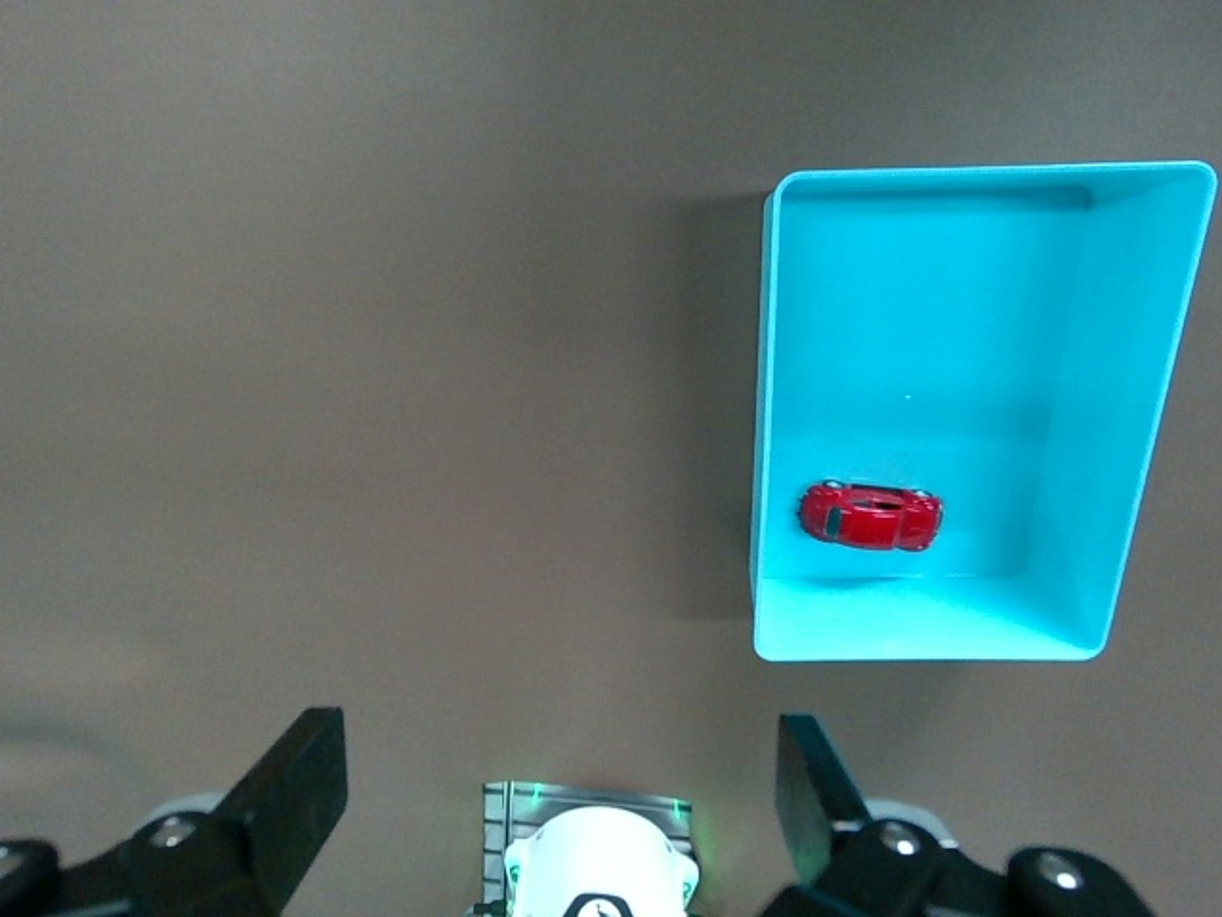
With the camera at the origin and axes x right, y down, z forward, what are the coordinates of the toy in mm? -> [189, 42, 542]
